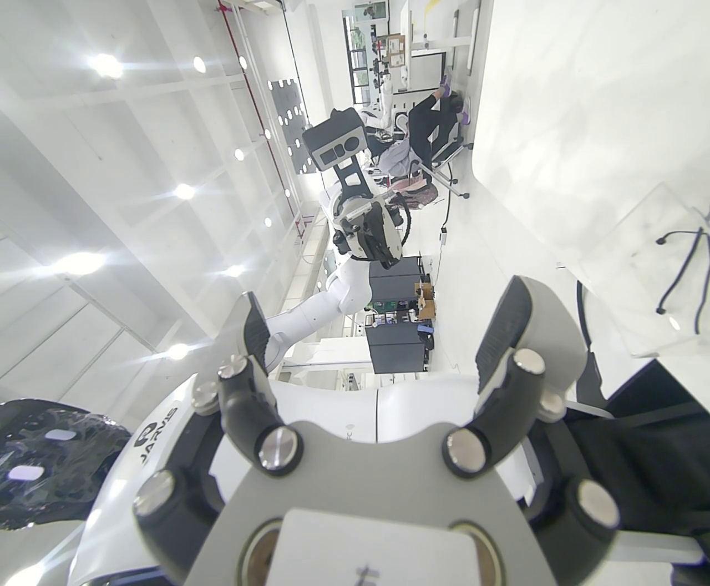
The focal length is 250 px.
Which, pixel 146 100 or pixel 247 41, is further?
pixel 247 41

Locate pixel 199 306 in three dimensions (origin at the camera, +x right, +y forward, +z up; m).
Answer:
(-3.339, 4.662, -0.607)

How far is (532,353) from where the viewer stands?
0.071 metres

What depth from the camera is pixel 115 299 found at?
12.693ft

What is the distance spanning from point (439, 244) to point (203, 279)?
447.5 centimetres

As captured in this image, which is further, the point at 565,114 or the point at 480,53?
the point at 480,53

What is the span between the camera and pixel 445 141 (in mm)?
2572

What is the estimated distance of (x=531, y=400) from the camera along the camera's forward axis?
0.205 ft

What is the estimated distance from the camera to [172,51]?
14.221 feet

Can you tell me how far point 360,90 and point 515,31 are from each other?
6.114m

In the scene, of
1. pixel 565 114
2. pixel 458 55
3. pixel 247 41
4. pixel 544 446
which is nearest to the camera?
pixel 544 446

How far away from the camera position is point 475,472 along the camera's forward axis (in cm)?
5.1

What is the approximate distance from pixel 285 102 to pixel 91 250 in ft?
16.036

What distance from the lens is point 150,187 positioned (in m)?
4.098

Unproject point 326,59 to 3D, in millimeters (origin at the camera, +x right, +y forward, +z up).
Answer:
(-1079, 5329, 4619)

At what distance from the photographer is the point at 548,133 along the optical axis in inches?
12.87

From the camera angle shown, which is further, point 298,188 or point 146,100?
point 298,188

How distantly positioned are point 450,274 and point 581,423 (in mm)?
3124

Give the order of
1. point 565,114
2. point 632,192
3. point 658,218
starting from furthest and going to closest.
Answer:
1. point 565,114
2. point 632,192
3. point 658,218

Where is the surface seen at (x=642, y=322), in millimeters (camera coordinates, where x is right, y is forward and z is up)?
(234, 218, -43)

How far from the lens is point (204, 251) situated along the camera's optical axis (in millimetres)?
4811

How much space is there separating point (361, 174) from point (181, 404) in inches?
17.74

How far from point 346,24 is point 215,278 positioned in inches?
224.71
